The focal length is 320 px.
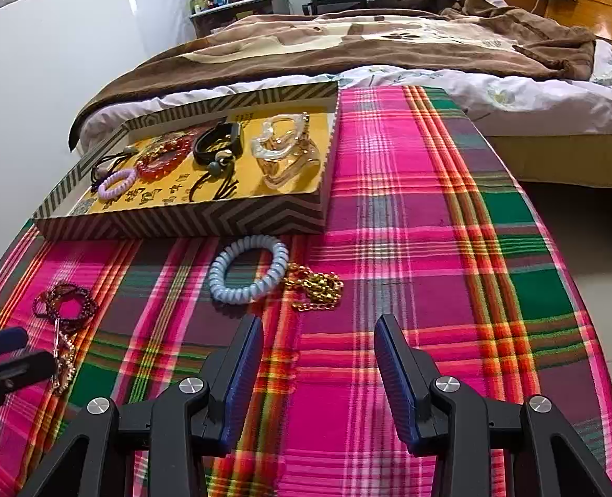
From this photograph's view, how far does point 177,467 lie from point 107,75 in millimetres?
2046

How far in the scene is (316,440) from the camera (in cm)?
12.6

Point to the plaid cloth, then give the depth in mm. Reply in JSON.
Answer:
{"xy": [423, 217], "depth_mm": 213}

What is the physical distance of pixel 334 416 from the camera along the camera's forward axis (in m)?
0.133

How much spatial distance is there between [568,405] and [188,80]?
3.115 ft

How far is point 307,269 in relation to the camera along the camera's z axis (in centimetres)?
19.3

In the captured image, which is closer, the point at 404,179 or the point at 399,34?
the point at 404,179

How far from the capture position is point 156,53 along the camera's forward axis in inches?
69.43

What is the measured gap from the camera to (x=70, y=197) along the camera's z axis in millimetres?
318

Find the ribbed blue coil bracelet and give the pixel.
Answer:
(248, 268)

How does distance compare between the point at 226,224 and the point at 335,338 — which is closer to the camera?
the point at 335,338

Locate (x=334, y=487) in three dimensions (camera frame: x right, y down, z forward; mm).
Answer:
(11, 102, 109)

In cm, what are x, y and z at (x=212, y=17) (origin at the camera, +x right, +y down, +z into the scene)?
(-82.3, -197.2, 214.5)

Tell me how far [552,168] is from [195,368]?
820 mm

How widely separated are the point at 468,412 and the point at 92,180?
426 mm

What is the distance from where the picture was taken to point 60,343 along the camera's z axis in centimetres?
17.9

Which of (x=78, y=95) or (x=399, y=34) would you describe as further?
(x=78, y=95)

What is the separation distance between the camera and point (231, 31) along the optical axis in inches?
41.23

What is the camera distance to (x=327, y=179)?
0.744 feet
